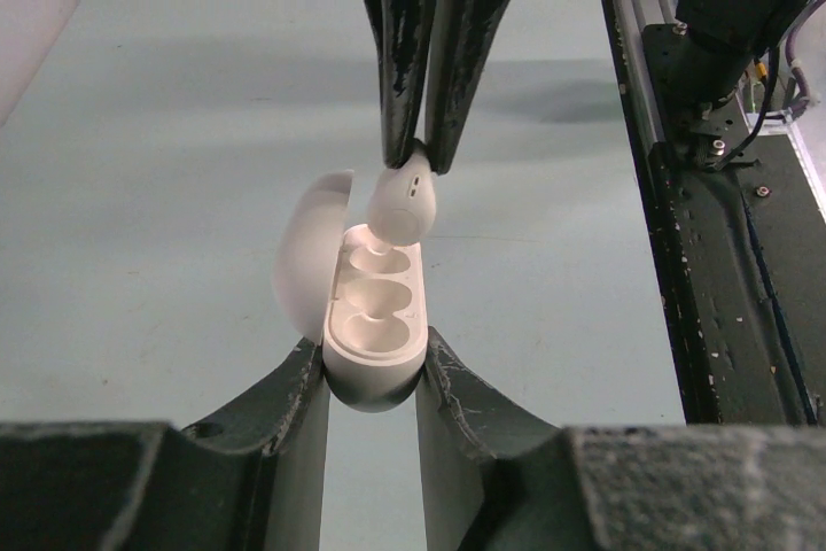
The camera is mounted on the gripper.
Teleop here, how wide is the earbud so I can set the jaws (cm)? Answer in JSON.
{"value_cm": 1.5}
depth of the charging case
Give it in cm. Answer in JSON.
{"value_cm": 12.7}
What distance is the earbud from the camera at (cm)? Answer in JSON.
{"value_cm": 11.8}
